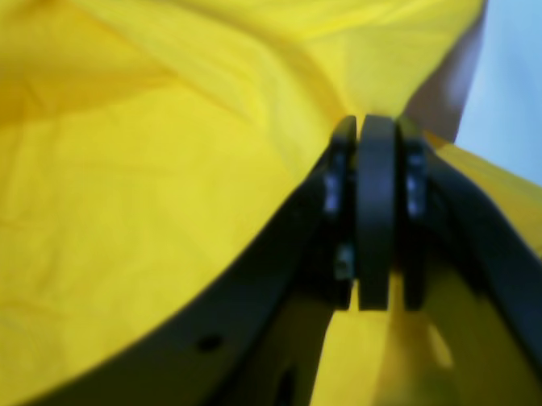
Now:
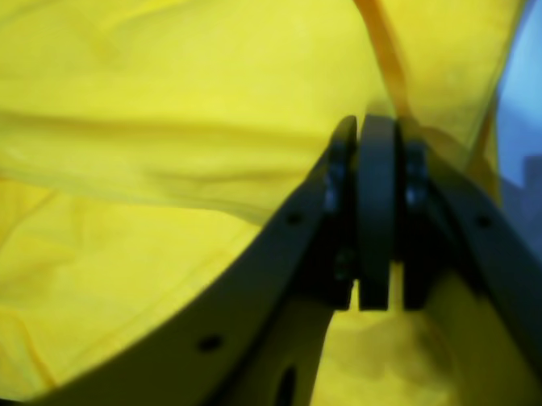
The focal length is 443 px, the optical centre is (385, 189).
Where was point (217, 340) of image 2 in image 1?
on the gripper
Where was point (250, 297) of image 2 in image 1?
on the gripper
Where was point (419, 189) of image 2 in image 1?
on the gripper
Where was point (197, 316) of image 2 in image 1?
on the gripper
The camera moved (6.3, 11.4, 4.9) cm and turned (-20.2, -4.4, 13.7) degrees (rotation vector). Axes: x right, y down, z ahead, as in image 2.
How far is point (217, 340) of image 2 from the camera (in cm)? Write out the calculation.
Match in image 1: it moves with the camera, so can't triangulate
Depth ≈ 5.9 cm
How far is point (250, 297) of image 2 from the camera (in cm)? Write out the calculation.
Match in image 1: it moves with the camera, so can't triangulate
Depth ≈ 6.6 cm
